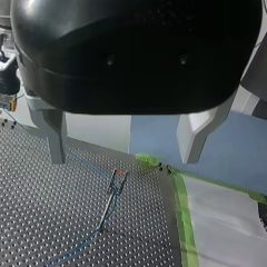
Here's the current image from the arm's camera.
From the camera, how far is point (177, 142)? About 132 cm.
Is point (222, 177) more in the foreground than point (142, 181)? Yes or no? No
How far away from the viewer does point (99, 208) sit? 83 cm from the camera.
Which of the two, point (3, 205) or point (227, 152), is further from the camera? I'd go with point (227, 152).
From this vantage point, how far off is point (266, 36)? 161 cm, roughly.
